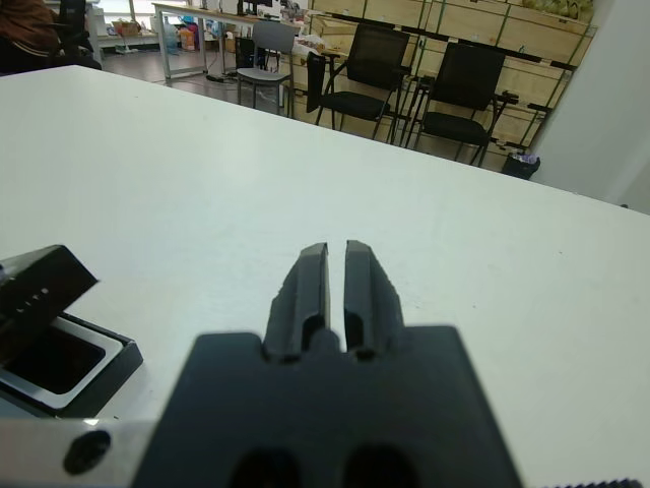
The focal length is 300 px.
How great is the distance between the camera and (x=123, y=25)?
394.7cm

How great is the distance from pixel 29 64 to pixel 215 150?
220.0cm

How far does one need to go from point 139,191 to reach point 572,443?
1.456 feet

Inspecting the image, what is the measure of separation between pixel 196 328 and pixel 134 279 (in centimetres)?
7.4

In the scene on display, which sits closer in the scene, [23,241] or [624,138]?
[23,241]

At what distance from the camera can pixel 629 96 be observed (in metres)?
1.982

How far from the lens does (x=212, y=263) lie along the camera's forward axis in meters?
0.265

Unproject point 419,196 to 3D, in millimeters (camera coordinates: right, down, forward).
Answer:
(125, -95, 446)

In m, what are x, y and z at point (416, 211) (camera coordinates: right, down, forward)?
(0.110, -0.066, 0.407)

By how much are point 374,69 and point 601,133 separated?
1802 mm

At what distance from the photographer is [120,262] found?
24.8cm

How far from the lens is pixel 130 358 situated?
0.575 feet

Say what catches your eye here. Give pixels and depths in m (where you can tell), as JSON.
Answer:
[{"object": "tilted lid", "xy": [42, 281]}, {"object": "box", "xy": [103, 366], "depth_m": 0.160}]

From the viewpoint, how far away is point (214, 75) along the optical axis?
12.935 ft

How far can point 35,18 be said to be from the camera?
1.543m

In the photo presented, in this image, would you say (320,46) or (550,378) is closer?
(550,378)

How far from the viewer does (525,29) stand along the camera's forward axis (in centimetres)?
224.4

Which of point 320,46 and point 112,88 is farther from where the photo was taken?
point 320,46
